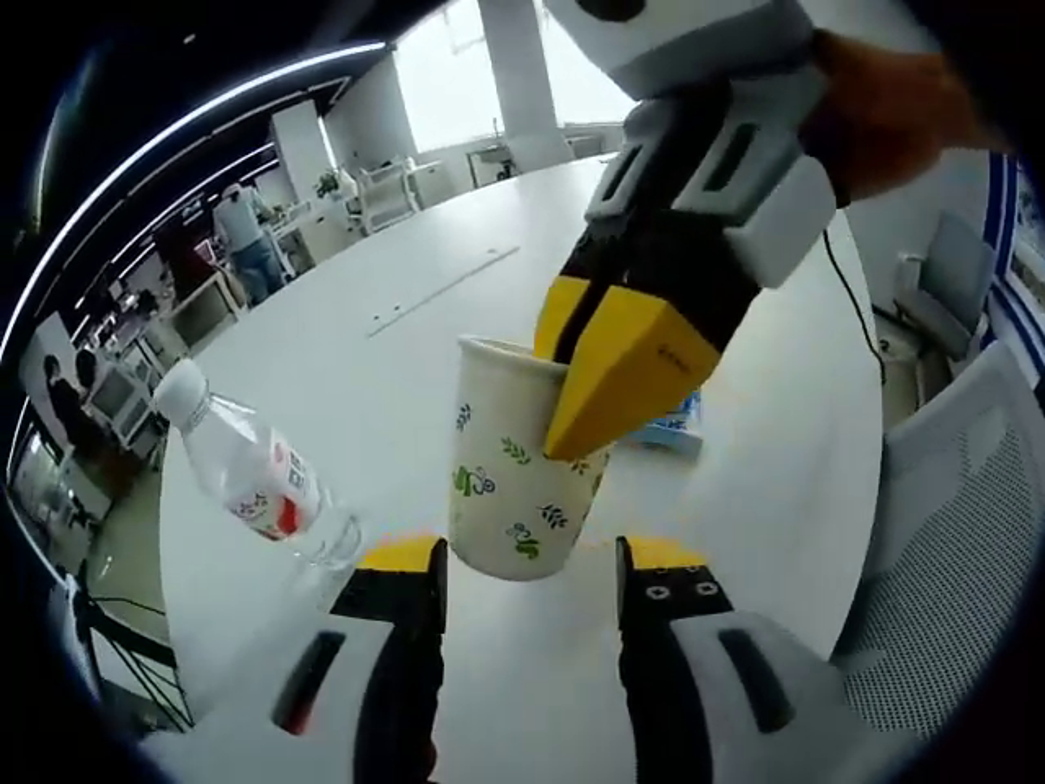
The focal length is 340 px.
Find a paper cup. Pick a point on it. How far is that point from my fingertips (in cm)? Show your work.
Where the fingertips would meet: pixel (526, 521), depth ~ 12.4 cm
Paper cup: pixel (520, 505), depth ~ 9.9 cm
Forward = object depth - fingertip depth = 9.9 - 12.4 = -2.5 cm
Right of the fingertips ~ -0.1 cm
Down from the fingertips ~ -1.6 cm
Straight-line distance = sqrt(forward**2 + right**2 + down**2) = sqrt((-2.5)**2 + (-0.1)**2 + (-1.6)**2) = 3.0 cm
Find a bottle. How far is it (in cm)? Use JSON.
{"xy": [249, 469], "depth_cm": 12.5}
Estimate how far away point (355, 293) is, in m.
0.551
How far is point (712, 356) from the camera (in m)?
0.068
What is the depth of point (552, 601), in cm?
17.1
